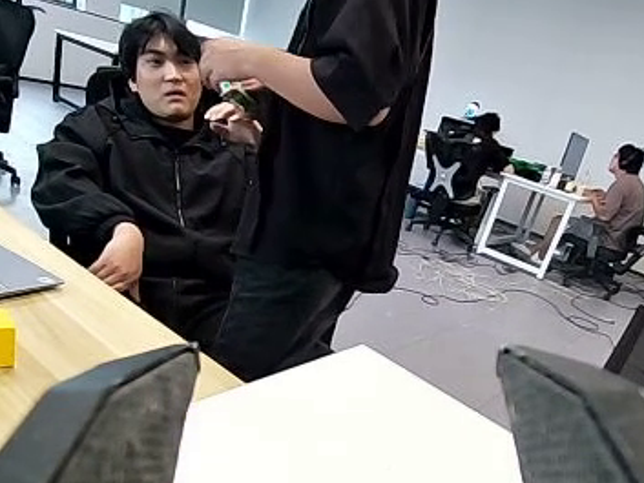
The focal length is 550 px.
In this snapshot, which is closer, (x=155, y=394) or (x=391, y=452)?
(x=155, y=394)

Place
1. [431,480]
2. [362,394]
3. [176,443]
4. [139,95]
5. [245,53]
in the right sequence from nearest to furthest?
[176,443]
[431,480]
[362,394]
[245,53]
[139,95]

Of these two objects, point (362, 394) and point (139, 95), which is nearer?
point (362, 394)

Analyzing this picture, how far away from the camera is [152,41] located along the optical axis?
1.33m

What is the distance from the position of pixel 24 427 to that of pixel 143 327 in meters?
0.71

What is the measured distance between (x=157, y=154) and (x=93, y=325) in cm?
67.4

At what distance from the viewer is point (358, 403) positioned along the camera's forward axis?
0.66 metres

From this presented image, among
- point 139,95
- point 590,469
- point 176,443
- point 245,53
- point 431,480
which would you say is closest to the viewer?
point 590,469

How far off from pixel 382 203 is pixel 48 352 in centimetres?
59.8

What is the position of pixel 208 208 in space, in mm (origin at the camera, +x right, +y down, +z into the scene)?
(-267, -74, 1336)

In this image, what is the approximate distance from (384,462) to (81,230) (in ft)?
2.76

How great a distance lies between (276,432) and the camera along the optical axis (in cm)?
56.5

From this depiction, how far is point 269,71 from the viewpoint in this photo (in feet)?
2.99

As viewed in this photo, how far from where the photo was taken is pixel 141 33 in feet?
4.42

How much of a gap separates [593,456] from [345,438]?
0.56 meters

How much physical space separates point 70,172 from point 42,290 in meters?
0.53

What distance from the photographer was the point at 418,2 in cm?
92.4

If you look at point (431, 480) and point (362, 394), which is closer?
point (431, 480)

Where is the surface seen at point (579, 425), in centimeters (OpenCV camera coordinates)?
(3.2, 2.3, 6.6)

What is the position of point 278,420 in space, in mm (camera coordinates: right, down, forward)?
(-48, 197, 587)

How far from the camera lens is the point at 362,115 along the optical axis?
899 millimetres

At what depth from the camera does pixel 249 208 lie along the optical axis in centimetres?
106.2

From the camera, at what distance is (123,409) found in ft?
0.23
